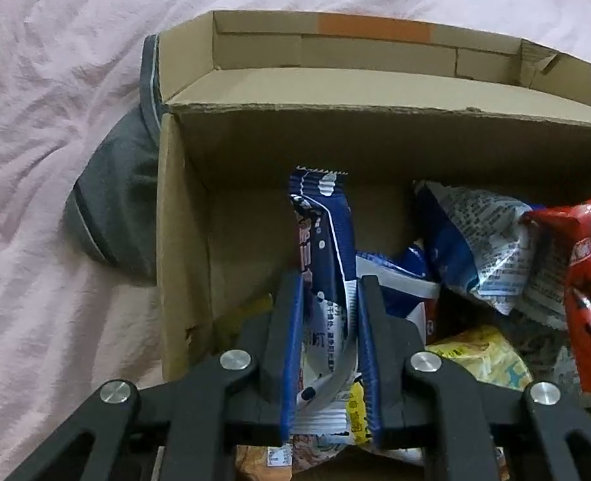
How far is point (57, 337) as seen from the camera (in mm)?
221

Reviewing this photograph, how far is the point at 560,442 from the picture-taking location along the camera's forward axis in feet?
0.163

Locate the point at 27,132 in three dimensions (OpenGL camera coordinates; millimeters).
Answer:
(-237, 84, -277)

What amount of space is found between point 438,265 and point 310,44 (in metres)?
0.196

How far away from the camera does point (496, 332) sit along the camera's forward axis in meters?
0.174

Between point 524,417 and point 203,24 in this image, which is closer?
point 524,417

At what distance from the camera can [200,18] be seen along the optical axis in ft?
0.737

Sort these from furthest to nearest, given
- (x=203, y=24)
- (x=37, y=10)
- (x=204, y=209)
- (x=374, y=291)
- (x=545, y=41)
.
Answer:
(x=545, y=41), (x=37, y=10), (x=203, y=24), (x=204, y=209), (x=374, y=291)

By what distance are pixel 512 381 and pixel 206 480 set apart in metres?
0.158

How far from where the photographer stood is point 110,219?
24.1 cm

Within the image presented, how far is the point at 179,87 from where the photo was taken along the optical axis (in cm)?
15.5

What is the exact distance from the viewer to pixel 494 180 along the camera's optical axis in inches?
9.16

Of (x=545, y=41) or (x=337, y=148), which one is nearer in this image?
(x=337, y=148)

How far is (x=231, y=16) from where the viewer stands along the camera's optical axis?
0.265m

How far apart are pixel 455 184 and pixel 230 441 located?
21.6cm

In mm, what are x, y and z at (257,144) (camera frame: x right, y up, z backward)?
(-17, 41, -166)

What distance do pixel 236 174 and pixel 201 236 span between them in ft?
0.123

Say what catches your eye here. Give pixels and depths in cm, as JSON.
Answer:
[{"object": "yellow packet", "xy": [485, 352], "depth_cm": 16.1}, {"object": "open cardboard box", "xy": [389, 109], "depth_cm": 14.2}, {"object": "grey cushion", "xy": [114, 211], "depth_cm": 24.1}, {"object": "blue-and-white packet", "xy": [322, 217], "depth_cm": 11.6}]
